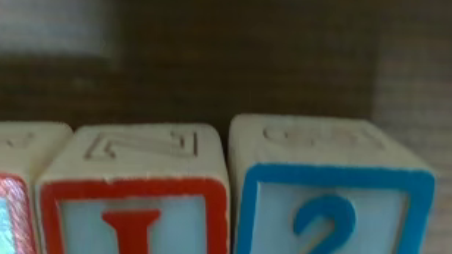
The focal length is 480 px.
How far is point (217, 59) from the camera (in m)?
0.09
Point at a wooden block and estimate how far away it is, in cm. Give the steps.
Location: (132, 188)
Endpoints: (43, 229), (228, 229)
Apparent size = 228 − 43 = 185 px
Physical size ≈ 2.8 cm
Distance = focal length × physical size ÷ apparent size = 480 × 2.8 ÷ 185 = 7.3 cm
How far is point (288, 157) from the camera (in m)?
0.07
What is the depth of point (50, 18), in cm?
9.1
